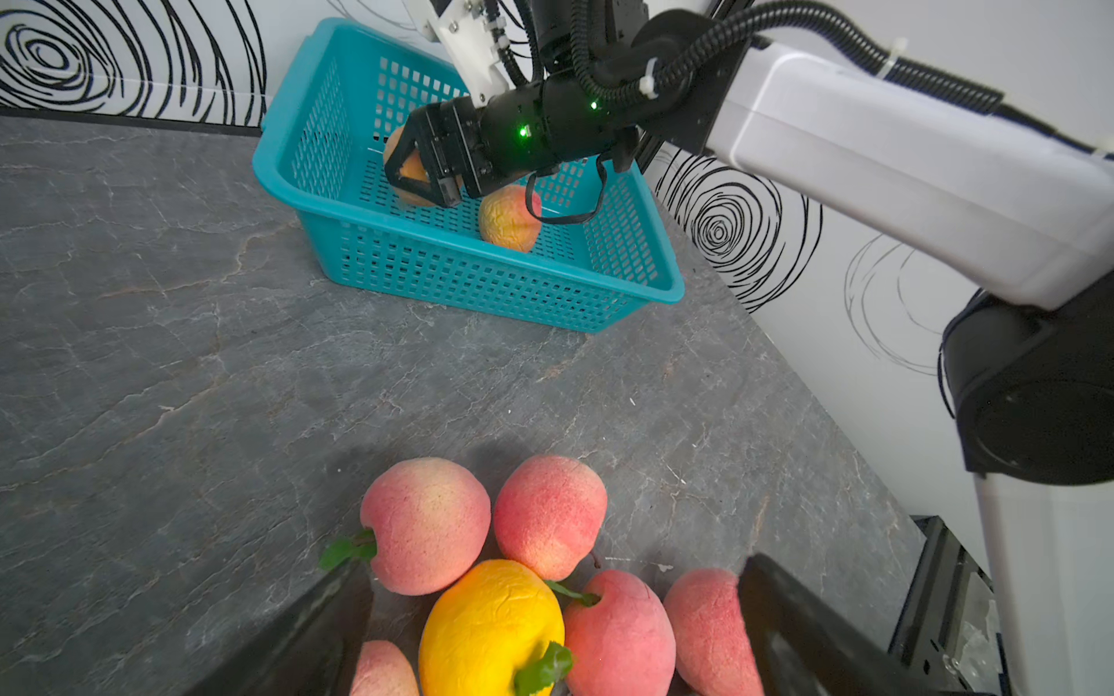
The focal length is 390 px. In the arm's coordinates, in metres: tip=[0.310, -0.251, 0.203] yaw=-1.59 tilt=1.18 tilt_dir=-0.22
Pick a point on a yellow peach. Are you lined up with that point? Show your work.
Yellow peach: at (491, 627)
Where the gripper would land if it went straight down: (428, 630)
Offset right in the picture ~ 0.027 m
Offset up in the picture ~ 0.001 m
Picture right, in the arm's axes = (cos(yaw), sin(yaw)) = (cos(-1.59), sin(-1.59)) = (-0.019, -1.000)
Picture up, in the arm's axes = (-sin(yaw), cos(yaw)) = (1.000, -0.019)
Move = offset right * picture right + offset up * picture up = 0.027 * (-0.019, -1.000) + 0.001 * (1.000, -0.019) = (0.000, -0.027) m
Goal = tip + move = (0.310, -0.251) + (0.000, -0.027) = (0.310, -0.278) m
Distance to move = sqrt(0.000**2 + (-0.027)**2) = 0.027 m
Lined up (within 0.02 m)? 0.027 >= 0.02, so no
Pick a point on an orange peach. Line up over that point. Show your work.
Orange peach: at (412, 174)
Where the gripper would land if it went straight down: (428, 630)
Offset right in the picture ~ -0.081 m
Offset up in the picture ~ 0.307 m
Picture right, in the arm's axes = (cos(yaw), sin(yaw)) = (cos(-1.59), sin(-1.59)) = (-0.019, -1.000)
Picture up, in the arm's axes = (-sin(yaw), cos(yaw)) = (1.000, -0.019)
Move = offset right * picture right + offset up * picture up = -0.081 * (-0.019, -1.000) + 0.307 * (1.000, -0.019) = (0.309, 0.075) m
Goal = tip + move = (0.310, -0.251) + (0.309, 0.075) = (0.619, -0.176) m
Distance to move = sqrt(0.309**2 + 0.075**2) = 0.318 m
Already lined up (within 0.02 m)? 0.318 >= 0.02, so no
